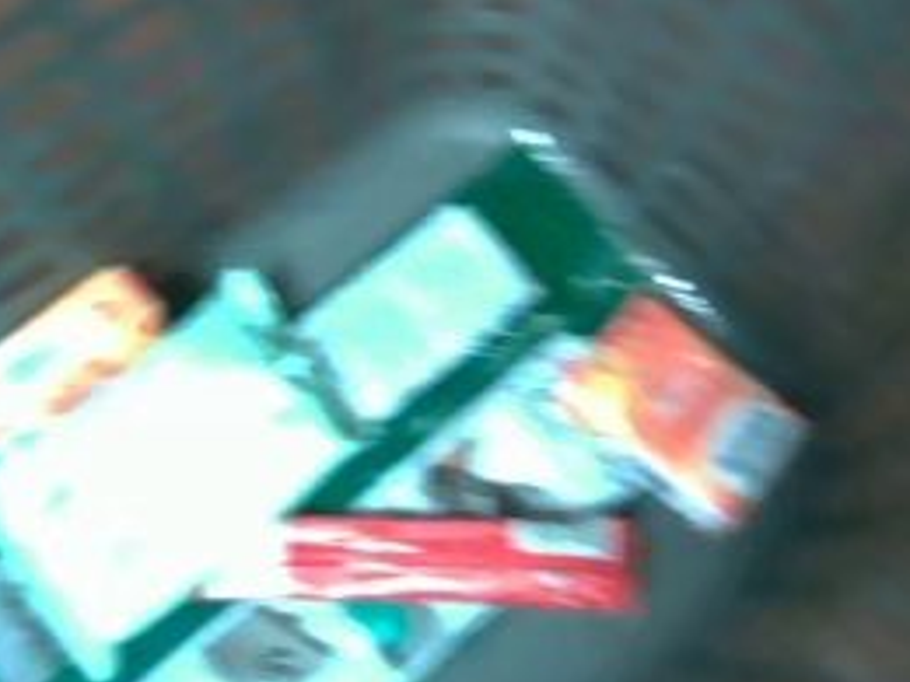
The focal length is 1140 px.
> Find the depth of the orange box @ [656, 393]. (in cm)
41.4 centimeters or so.
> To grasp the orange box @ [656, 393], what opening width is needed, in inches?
Around 2.0 inches, I'd say.
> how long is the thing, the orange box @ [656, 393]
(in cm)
Roughly 8.2 centimeters at its longest.
